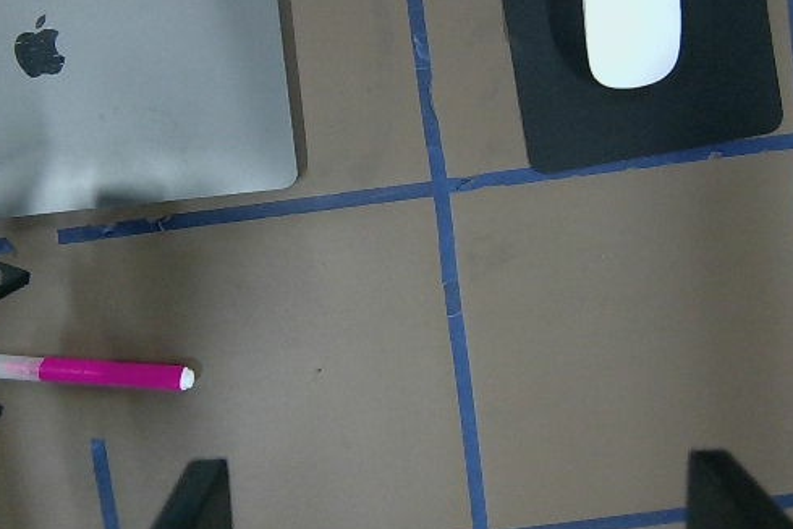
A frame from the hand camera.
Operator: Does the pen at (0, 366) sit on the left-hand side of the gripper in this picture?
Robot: Yes
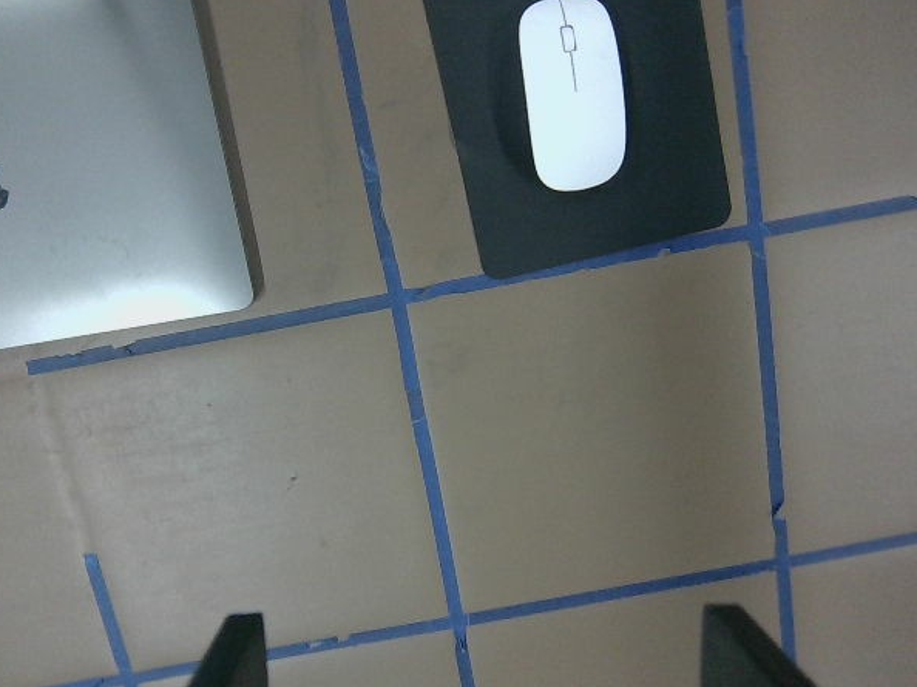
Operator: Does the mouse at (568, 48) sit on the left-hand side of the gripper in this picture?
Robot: No
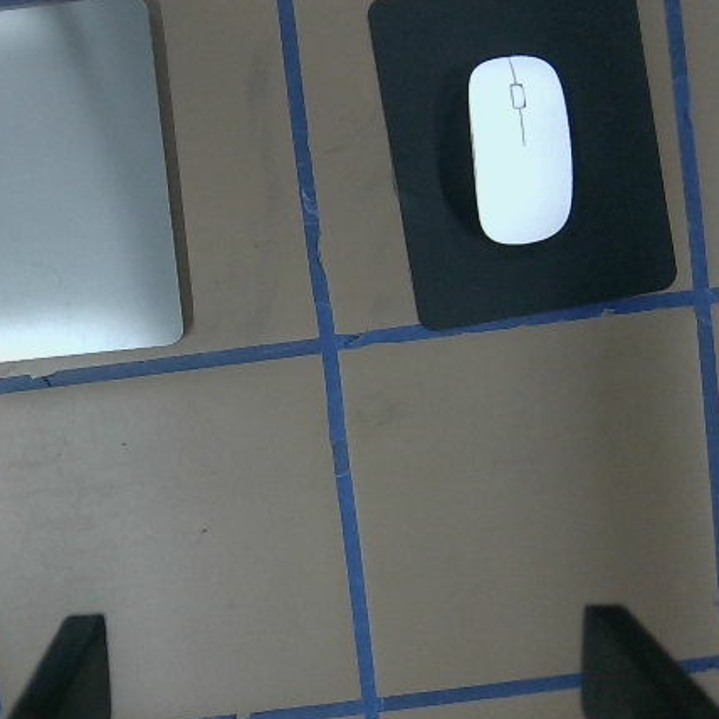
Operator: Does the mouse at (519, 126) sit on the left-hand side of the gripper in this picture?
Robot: No
